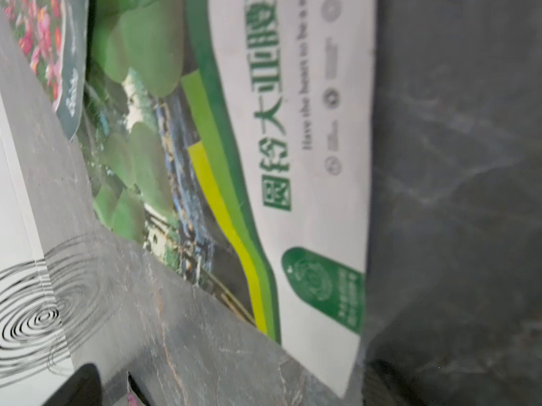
how far between the surface at (288, 106) and the surface at (115, 370)
In inches, please.
My estimate is 15.6 in.
In this image, which is closer: the surface at (465, 166) or the surface at (199, 165)?
The surface at (465, 166) is closest.
Which has the larger depth value, the surface at (26, 255) or the surface at (288, 106)?
The farther one is the surface at (26, 255).
Estimate the camera's range to the surface at (115, 370). In inches, please.
Its depth is about 14.8 in.
depth of the surface at (422, 78)
In inches, please.
That's 2.6 in.
Along the viewing direction, how far away is the surface at (484, 192) (inches)?
Close to 2.6 in.
